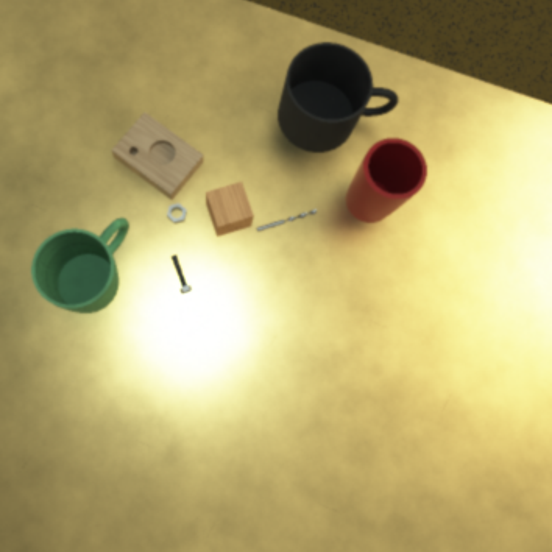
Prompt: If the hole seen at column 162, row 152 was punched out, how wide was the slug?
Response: 3cm

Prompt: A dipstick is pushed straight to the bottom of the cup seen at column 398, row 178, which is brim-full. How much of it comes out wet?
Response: 9cm

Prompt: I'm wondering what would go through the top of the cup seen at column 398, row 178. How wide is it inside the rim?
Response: 5cm

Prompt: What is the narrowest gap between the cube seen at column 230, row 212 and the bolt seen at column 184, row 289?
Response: 5cm

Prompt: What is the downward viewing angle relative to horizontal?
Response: 77°

